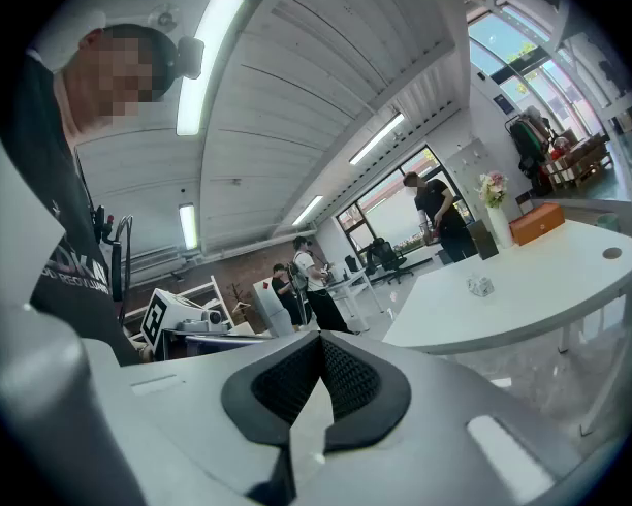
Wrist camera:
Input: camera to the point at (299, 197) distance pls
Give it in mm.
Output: 3228 millimeters
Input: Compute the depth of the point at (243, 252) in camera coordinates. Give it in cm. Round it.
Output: 391 centimeters
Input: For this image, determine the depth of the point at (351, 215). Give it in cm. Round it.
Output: 488 centimeters
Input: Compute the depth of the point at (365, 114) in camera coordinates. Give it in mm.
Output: 1799 millimeters
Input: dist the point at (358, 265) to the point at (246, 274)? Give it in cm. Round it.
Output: 342 centimeters
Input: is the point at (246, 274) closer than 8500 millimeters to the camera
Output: yes
